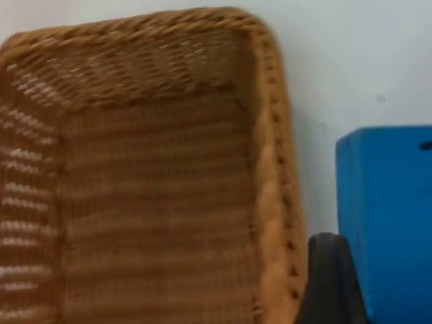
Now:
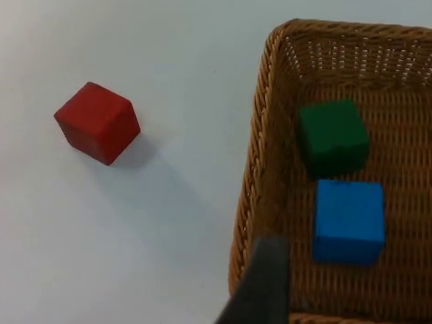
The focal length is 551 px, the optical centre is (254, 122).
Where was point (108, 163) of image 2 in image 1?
out of view
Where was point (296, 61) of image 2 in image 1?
[46, 89]
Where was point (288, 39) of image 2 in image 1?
[14, 68]
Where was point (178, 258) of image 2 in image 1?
out of view
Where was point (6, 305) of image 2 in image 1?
out of view
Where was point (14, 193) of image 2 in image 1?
out of view
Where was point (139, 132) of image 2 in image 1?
out of view
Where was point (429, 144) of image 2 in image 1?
[247, 172]
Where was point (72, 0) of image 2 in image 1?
out of view
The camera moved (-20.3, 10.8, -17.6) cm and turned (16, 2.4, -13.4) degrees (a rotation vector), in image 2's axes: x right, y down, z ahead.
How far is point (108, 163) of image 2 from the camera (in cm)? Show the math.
Match in image 1: out of view, so can't triangulate
Estimated depth ≈ 52.3 cm
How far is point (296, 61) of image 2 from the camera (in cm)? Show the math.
Match in image 1: (46, 89)
Lens distortion: small
Without the rotation = (46, 89) rotated by (-16, -2.4, 13.4) degrees = (13, 192)
Parallax in x = 13 - 296 = -283 px
Pixels from centre = 13 - 254 = -241 px
Depth = (focal length · move right - pixels from centre · move ahead) / parallax = (551 · (-20.3) - (-241) · (-17.6)) / (-283) = (-11185.3 - 4241.6) / (-283) = -15426.9 / (-283) = 54.5 cm
